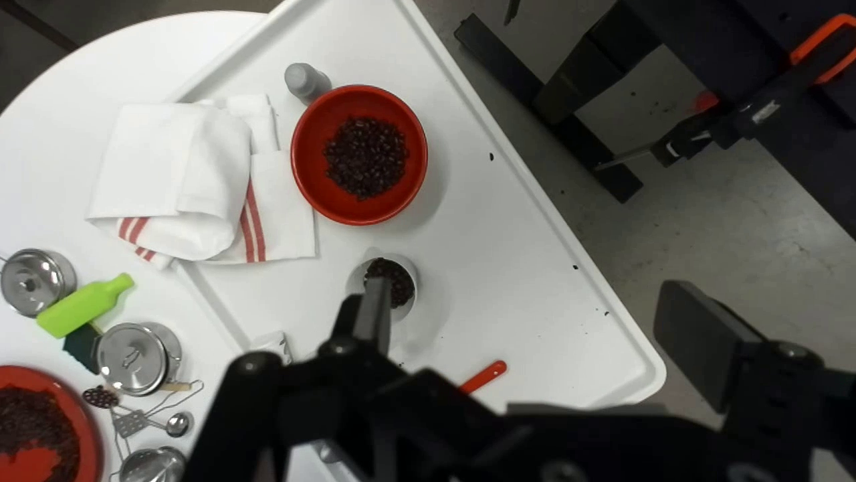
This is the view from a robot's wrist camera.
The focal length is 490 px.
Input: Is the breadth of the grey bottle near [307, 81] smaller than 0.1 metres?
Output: Yes
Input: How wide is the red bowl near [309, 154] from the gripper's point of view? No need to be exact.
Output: Approx. 16 centimetres
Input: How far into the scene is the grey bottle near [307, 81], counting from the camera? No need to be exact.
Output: Approx. 59 centimetres
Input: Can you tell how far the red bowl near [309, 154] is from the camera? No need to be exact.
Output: Approx. 61 centimetres
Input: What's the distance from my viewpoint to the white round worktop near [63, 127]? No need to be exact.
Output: Approx. 68 centimetres
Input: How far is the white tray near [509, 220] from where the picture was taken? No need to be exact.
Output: Approx. 62 centimetres
